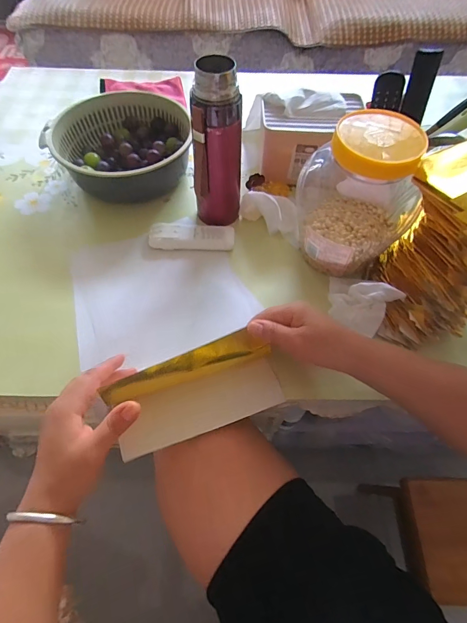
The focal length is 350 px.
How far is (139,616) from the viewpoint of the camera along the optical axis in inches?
36.44

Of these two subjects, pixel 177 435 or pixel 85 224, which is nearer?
pixel 177 435

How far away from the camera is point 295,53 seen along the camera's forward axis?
112.3 centimetres

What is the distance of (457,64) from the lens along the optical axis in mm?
1146

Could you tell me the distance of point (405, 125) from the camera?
0.379 m

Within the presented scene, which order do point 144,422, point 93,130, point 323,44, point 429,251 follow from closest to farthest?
point 144,422, point 429,251, point 93,130, point 323,44

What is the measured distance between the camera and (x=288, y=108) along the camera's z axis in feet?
1.803

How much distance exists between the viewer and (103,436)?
0.300m

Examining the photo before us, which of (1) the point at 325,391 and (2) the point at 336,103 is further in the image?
(2) the point at 336,103

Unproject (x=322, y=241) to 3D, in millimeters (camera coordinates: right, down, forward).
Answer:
(112, -88, 438)

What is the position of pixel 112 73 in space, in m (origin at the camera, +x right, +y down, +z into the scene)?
(-0.282, -0.553, 0.811)

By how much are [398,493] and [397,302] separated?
0.398 metres

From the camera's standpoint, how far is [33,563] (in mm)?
264

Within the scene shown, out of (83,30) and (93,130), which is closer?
(93,130)

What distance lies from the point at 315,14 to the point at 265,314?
1271 mm

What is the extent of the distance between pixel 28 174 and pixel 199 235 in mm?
344

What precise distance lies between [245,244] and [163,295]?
0.489 feet

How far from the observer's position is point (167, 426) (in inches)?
14.76

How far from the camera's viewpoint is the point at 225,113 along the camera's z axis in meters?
0.422

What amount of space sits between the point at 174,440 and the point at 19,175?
0.544 meters

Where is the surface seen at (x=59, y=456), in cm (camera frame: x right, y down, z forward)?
(-14.8, 12.3, 29.6)

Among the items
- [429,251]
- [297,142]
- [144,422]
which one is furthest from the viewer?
[297,142]

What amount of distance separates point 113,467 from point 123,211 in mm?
764
